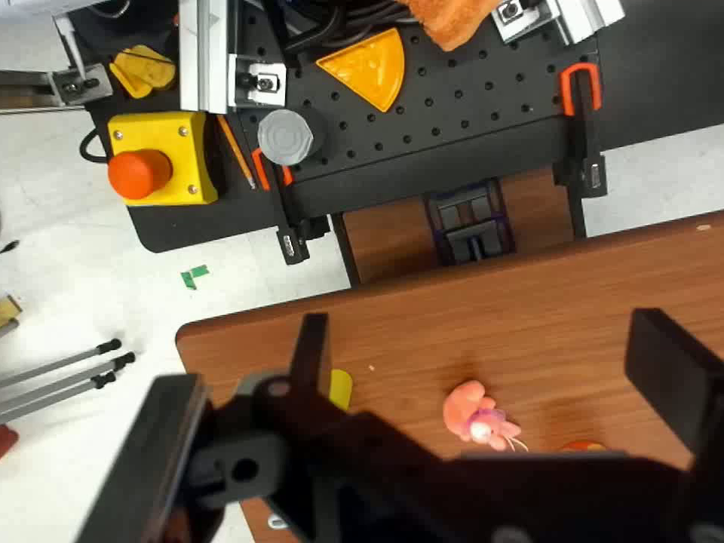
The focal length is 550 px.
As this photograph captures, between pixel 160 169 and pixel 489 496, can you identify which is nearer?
pixel 489 496

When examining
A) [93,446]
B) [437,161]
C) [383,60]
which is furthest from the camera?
[93,446]

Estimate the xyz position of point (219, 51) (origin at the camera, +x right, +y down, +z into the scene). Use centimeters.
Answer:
(-11.3, -17.5, 44.6)

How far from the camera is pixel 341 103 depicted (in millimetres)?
482

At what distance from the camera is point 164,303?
1.413 m

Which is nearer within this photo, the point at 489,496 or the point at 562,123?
the point at 489,496

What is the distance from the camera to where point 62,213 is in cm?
136.9

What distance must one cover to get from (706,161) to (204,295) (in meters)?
1.192

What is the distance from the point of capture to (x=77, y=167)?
132.5 cm

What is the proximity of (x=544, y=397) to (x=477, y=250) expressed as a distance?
162 millimetres

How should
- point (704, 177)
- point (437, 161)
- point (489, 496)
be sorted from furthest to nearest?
point (704, 177) > point (437, 161) > point (489, 496)

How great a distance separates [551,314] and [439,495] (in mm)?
465

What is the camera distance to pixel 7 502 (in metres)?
1.721

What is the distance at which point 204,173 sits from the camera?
1.583 ft

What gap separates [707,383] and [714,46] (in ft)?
1.399

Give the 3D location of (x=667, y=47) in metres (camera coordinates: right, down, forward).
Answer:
(0.248, -0.182, 0.440)

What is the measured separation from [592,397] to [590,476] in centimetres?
49.0

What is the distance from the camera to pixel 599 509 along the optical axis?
0.083 metres

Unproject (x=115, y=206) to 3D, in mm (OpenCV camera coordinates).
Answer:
(-587, -156, 1348)

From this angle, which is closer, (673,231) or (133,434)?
(133,434)

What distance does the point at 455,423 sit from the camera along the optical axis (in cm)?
52.6

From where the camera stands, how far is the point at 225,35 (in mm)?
442

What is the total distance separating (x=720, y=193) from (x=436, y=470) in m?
1.360
